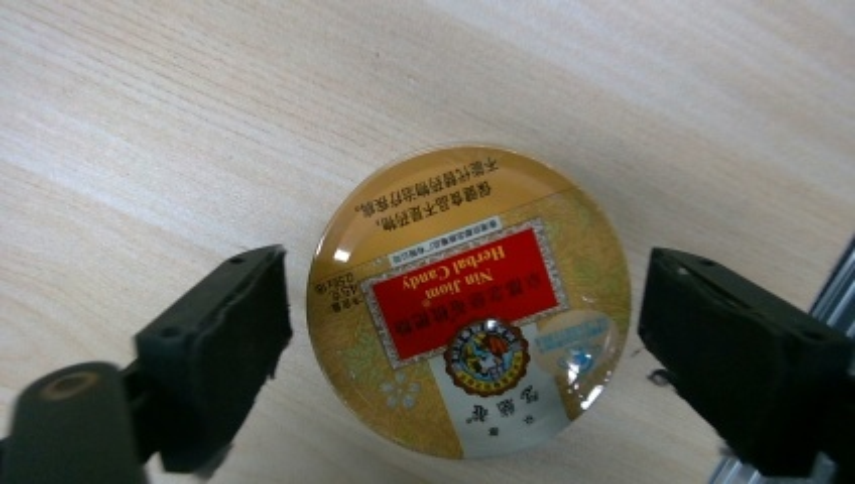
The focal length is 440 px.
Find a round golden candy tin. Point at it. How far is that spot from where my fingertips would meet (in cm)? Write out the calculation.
Where the fingertips would meet: at (461, 267), depth ≈ 11.2 cm
Round golden candy tin: at (470, 279), depth ≈ 9.5 cm
Forward = object depth - fingertip depth = 9.5 - 11.2 = -1.7 cm
Right of the fingertips ≈ 0.1 cm
Down from the fingertips ≈ 0.2 cm
Straight-line distance = sqrt(forward^2 + right^2 + down^2) = sqrt((-1.7)^2 + 0.1^2 + 0.2^2) = 1.7 cm
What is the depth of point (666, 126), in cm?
11.2
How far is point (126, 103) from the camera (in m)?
0.112
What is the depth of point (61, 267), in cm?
11.8
